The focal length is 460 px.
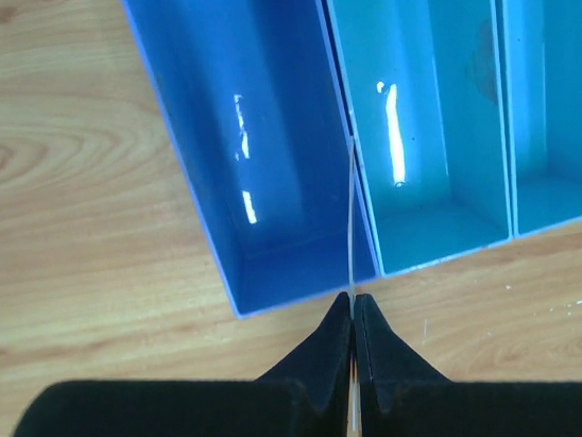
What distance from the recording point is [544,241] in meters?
0.313

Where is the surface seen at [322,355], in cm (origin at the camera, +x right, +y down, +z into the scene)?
(0.6, 2.6, 8.7)

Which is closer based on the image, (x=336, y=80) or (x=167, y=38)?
(x=336, y=80)

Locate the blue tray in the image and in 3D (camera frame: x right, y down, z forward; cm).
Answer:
(260, 105), at (-1.6, -6.3, 26.6)

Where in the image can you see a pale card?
(351, 233)

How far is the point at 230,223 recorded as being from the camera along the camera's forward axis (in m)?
0.275

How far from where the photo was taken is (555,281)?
0.324 m

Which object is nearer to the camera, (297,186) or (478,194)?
(478,194)

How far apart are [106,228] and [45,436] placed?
0.267m

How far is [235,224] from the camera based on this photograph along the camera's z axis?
28.6 cm

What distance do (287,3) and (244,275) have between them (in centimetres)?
15.0

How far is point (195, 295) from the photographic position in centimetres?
30.2

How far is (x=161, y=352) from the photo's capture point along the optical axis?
31.2 cm

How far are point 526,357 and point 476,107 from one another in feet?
0.739

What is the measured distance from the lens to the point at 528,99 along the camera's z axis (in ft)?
0.910

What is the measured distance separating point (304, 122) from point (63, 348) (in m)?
0.205

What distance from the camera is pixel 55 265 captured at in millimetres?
289

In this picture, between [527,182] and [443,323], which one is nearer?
[527,182]

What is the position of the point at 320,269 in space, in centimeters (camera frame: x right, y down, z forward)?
(1.7, 2.8, 25.0)
